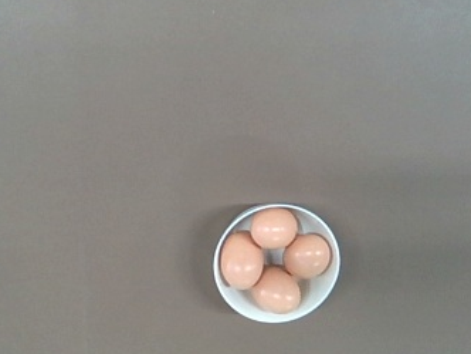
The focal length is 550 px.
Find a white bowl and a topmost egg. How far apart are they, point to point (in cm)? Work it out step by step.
White bowl: pixel (314, 289), depth ≈ 52.8 cm
Topmost egg: pixel (274, 225), depth ≈ 50.5 cm
Gap in the image plane ≈ 7.6 cm
Depth gap = 52.8 − 50.5 = 2.3 cm
Distance = √(gap in the image plane² + depth gap²) = √(7.6² + 2.3²) = 7.9 cm
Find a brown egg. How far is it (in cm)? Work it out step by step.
Pixel: (277, 292)
Opposite edges: (260, 281), (298, 306)
Size in pixels = √((298 − 260)² + (306 − 281)²) = 45 px
True size ≈ 4.2 cm
Depth = focal length × true size ÷ size in pixels = 550 × 4.2 ÷ 45 = 51.3 cm
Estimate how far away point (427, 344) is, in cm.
58.5
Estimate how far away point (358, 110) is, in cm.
52.6
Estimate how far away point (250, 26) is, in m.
0.508
